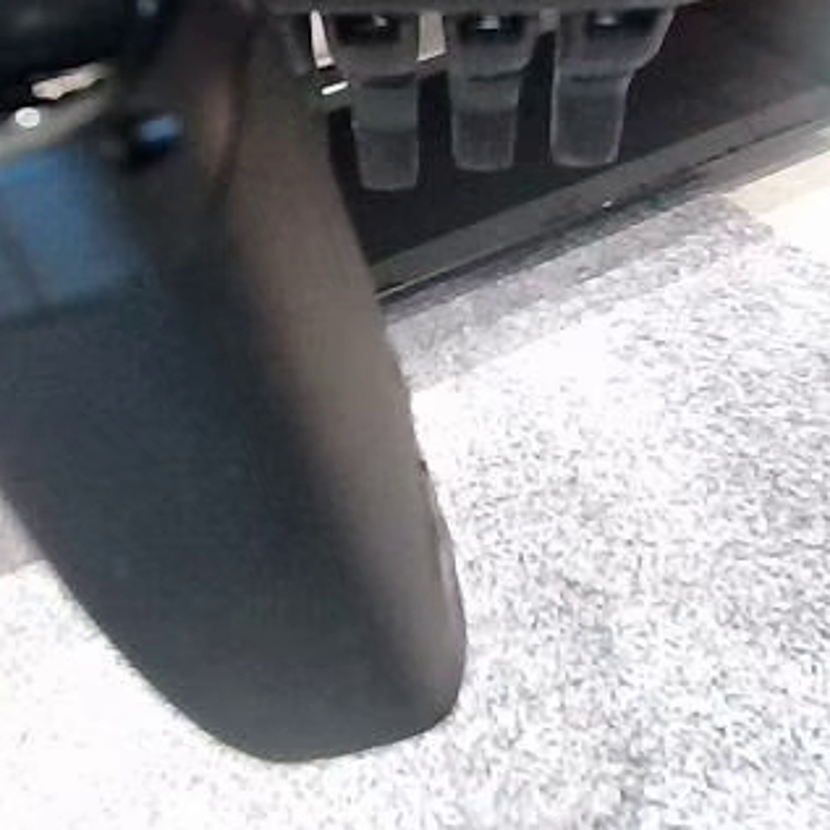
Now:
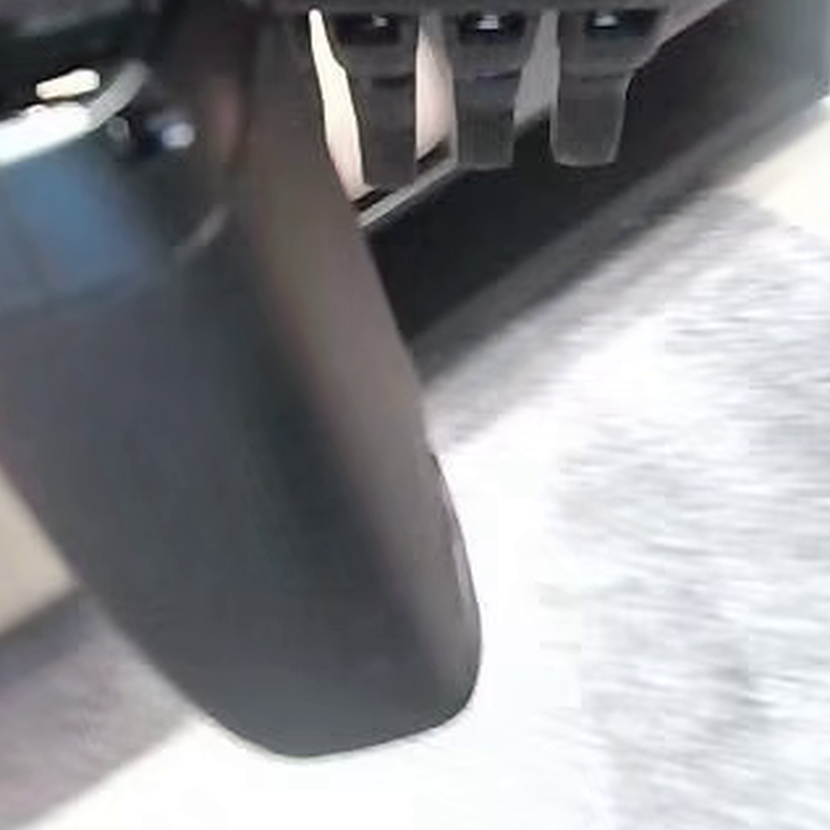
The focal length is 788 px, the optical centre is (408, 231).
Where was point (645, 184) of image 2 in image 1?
[632, 167]
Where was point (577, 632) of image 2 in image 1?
hidden
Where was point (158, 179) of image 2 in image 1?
on the gripper
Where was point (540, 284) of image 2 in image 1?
[491, 256]
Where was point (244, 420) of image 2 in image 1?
on the gripper
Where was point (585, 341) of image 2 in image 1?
[527, 328]
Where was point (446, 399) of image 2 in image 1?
hidden
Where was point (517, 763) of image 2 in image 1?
[330, 815]
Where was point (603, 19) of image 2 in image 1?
on the gripper
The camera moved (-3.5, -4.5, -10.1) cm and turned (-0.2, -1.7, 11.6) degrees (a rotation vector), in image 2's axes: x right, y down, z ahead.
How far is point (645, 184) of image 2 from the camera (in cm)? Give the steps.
Same point in image 1: (632, 167)
Lens distortion: small
Corrected for the turn = (632, 167) rotated by (0.2, 1.7, -11.6) degrees = (639, 117)
Disparity in y = 117 - 184 = -67 px
Pixels from centre = 117 - 231 = -114 px
Depth = (focal length × move down - pixels from centre × move ahead) / disparity = (788 × (-4.5) - (-114) × (-10.1)) / (-67) = (-3546 - 1151.4) / (-67) = -4697.4 / (-67) = 70.1 cm
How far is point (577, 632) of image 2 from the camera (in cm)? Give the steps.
Same point in image 1: hidden, so can't triangulate
Depth ≈ 51.0 cm
